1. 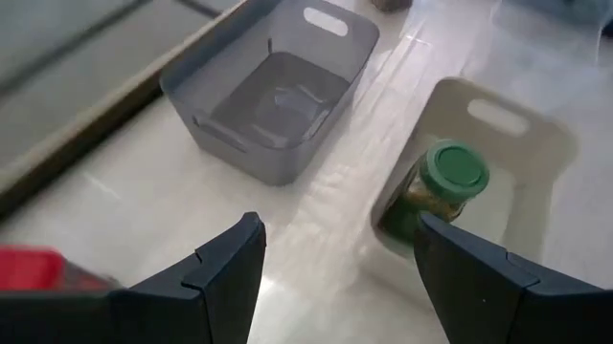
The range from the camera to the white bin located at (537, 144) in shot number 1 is 29.5 centimeters.
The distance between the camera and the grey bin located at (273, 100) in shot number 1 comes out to 36.8 centimeters.
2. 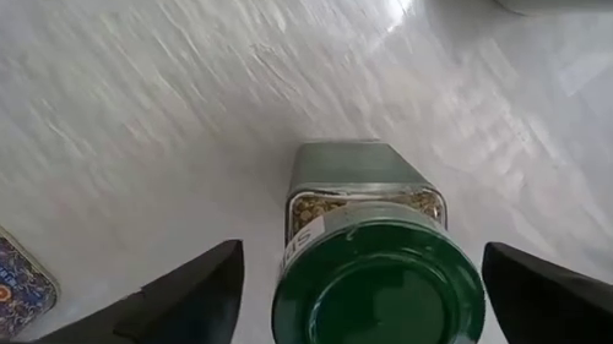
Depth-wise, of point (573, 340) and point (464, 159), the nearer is point (573, 340).
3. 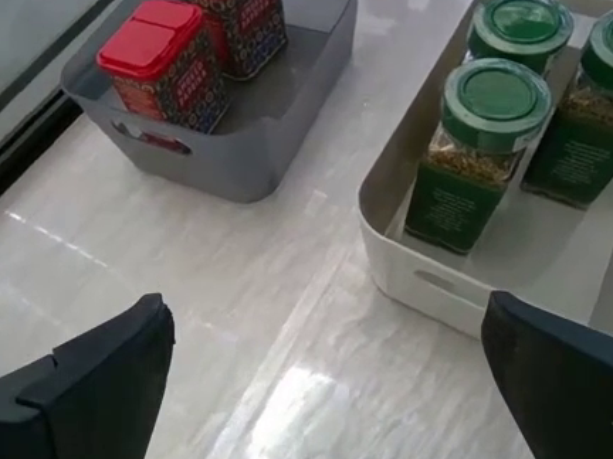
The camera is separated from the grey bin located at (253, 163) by 27.8 centimeters.
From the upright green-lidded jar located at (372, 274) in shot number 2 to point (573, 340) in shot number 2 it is 3.9 centimeters.
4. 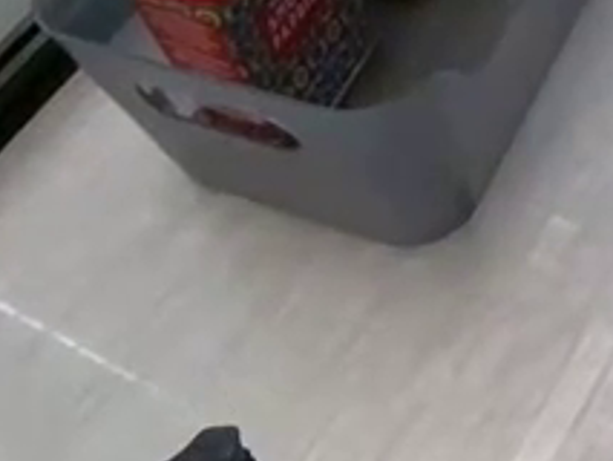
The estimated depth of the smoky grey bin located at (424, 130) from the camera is 26.6 centimeters.
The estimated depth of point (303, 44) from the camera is 33.3 centimeters.
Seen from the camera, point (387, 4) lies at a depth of 38.4 centimeters.
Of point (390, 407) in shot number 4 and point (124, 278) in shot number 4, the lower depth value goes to point (390, 407) in shot number 4.
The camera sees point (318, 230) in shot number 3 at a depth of 30.4 centimeters.
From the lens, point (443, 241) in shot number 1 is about 8.4 centimeters away.
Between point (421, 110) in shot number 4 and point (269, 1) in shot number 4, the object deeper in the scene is point (269, 1) in shot number 4.
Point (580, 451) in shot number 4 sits 26.3 centimeters from the camera.
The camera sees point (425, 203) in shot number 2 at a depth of 10.1 centimeters.
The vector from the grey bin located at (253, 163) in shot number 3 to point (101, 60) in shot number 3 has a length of 11.3 centimeters.
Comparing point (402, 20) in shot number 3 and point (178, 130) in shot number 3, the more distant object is point (402, 20) in shot number 3.
